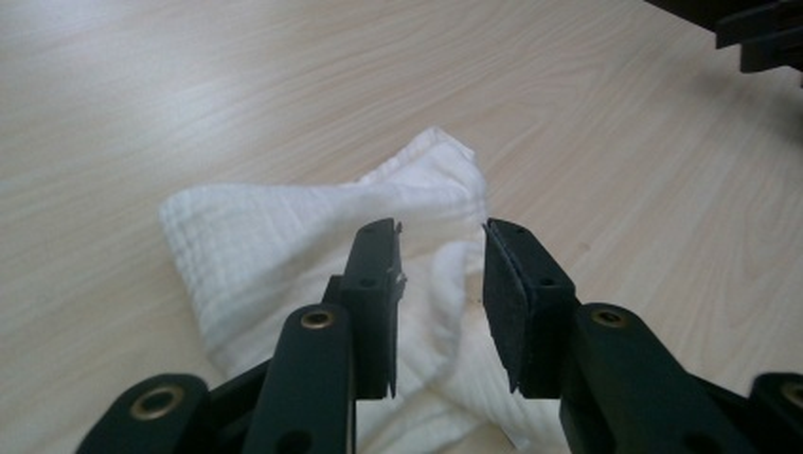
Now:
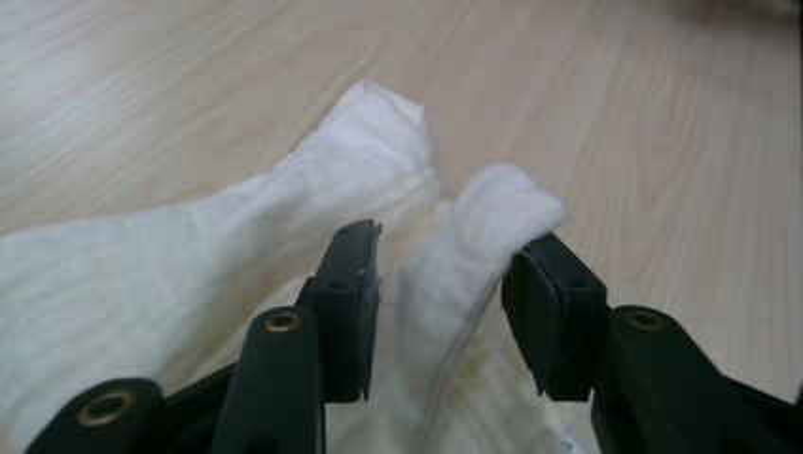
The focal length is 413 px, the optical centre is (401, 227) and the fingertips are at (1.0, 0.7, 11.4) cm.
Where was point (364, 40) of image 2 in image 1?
[536, 115]
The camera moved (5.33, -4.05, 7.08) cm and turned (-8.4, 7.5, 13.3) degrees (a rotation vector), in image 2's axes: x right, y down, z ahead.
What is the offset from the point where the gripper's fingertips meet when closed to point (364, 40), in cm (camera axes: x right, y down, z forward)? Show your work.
Same point in image 1: (536, 115)
Lens distortion: small
Corrected for the turn = (536, 115) rotated by (8.4, -7.5, -13.3) degrees = (448, 29)
Disparity in x = 448 - 364 = 84 px
Pixels from centre = 448 - 401 = 47 px
Depth = (focal length * move right - pixels from centre * move ahead) / disparity = (413 * 5.33 - 47 * 7.08) / 84 = (2201.29 - 332.76) / 84 = 1868.53 / 84 = 22.2 cm
Right of the camera = (x - centre x) * depth / focal length = (364 - 401) * 22.2 / 413 = -2.0 cm
Down from the camera = (y - centre y) * depth / focal length = (40 - 227) * 22.2 / 413 = -10.1 cm
From the fingertips = (right, down, depth) - fingertips = (-2.0, -10.1, 22.2) - (1.0, 0.7, 11.4) = (-3.0, -10.8, 10.8) cm
Would the fingertips close on that exact spot? no
